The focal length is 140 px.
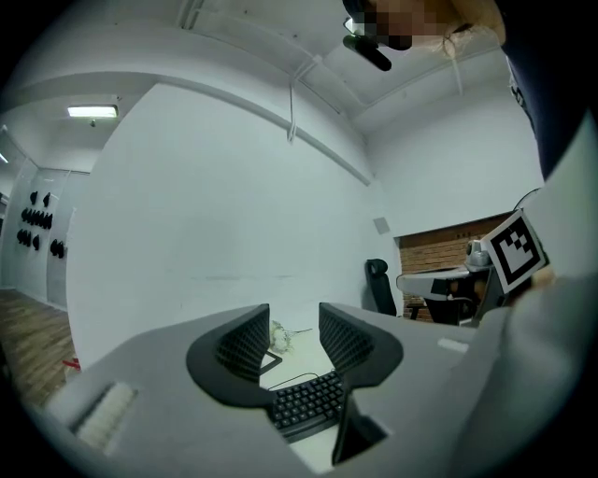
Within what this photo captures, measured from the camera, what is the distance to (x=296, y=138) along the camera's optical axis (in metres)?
1.00

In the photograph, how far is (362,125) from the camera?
1825 millimetres

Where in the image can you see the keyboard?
(308, 406)

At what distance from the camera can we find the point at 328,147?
1.17m

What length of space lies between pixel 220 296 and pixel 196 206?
38.7 centimetres

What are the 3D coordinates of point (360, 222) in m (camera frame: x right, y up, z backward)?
(0.626, 0.145, -1.359)

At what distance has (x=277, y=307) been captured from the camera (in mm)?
653

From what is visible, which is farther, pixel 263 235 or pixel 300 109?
pixel 300 109

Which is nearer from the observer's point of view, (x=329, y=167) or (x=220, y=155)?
(x=220, y=155)

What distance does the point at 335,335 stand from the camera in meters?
0.09

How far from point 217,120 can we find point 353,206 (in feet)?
4.28

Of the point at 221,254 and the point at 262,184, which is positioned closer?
the point at 221,254

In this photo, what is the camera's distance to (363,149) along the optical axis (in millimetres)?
1838

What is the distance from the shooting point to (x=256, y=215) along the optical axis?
0.68m

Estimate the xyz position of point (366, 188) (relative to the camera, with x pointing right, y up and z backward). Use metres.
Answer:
(0.901, 0.647, -1.701)

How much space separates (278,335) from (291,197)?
2.389 ft

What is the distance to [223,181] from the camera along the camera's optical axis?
60.0 cm

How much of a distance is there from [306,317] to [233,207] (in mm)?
708
